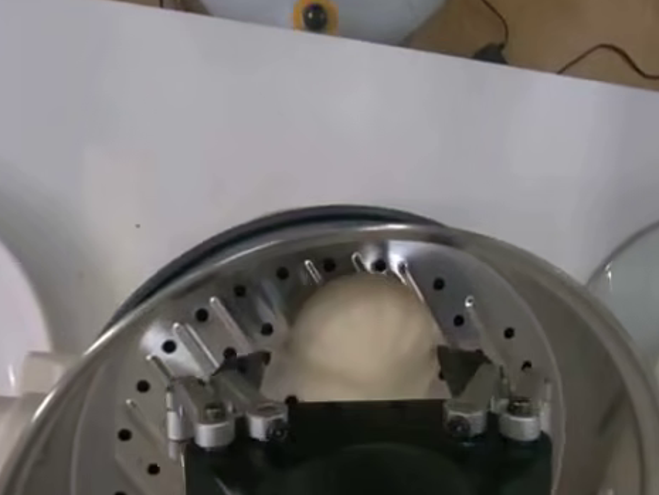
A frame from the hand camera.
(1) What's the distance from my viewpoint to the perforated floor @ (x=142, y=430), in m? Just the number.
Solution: 0.243
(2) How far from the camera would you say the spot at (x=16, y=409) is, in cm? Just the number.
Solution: 18.9
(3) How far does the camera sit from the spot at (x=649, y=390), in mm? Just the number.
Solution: 203
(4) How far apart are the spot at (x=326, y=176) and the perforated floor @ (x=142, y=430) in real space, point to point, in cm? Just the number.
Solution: 23.1
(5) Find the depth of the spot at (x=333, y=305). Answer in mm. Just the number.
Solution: 237
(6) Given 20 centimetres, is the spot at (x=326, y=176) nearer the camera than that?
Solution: no
